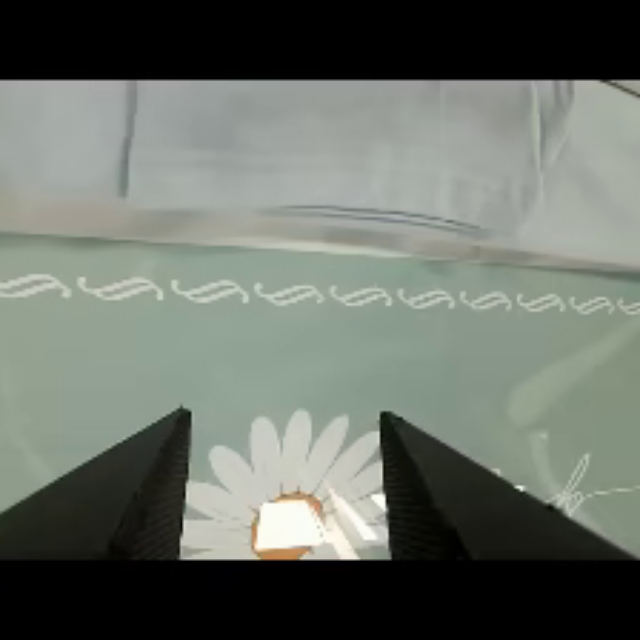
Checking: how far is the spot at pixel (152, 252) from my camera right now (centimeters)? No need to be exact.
26cm
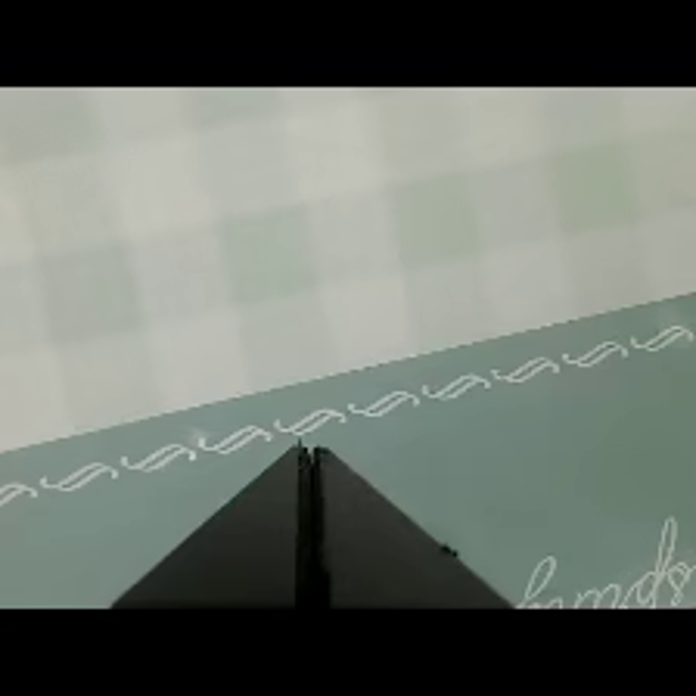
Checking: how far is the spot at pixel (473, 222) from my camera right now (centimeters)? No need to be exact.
34cm
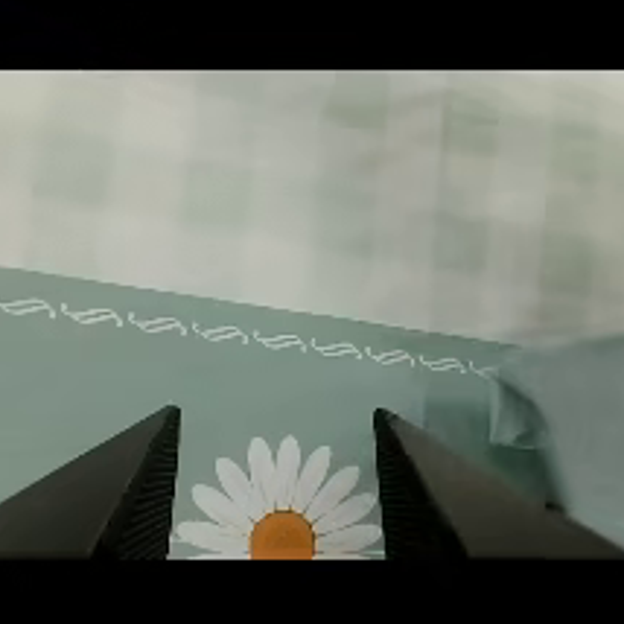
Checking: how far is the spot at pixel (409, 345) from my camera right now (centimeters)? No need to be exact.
43cm
